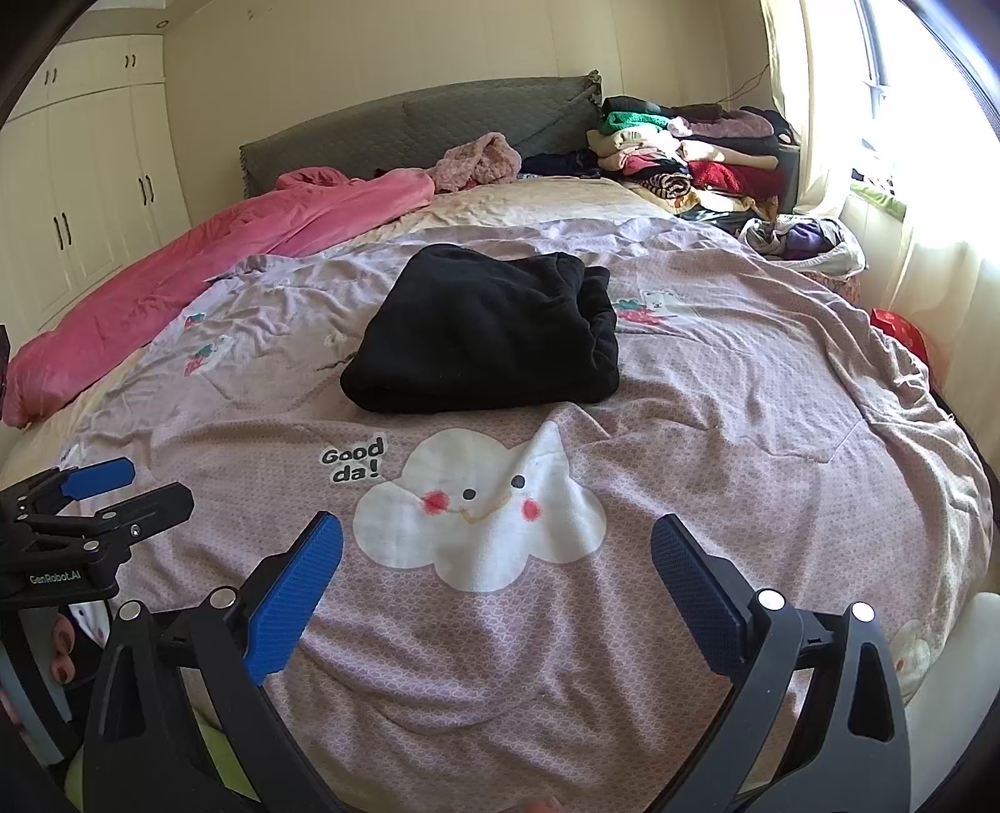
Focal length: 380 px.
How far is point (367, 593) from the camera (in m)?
0.172
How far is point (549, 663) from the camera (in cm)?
14.1
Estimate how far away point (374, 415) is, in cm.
27.1
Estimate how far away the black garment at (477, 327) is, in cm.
28.2
